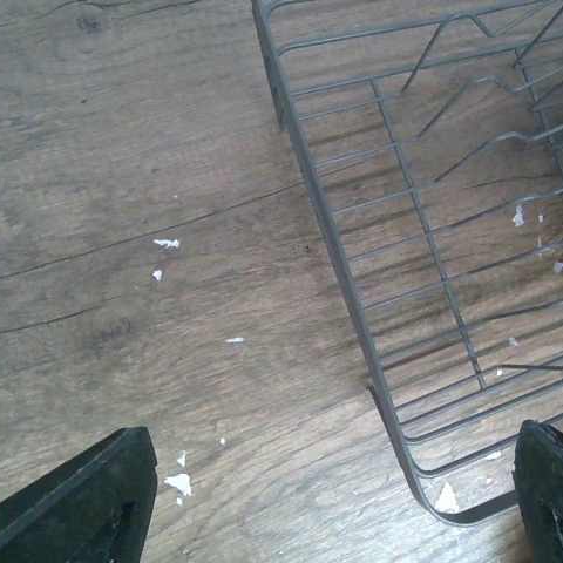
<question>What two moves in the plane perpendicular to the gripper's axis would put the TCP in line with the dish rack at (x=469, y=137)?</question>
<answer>right 9.5 cm, up 3.1 cm</answer>
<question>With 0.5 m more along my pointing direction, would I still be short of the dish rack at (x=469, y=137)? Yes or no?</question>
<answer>no</answer>
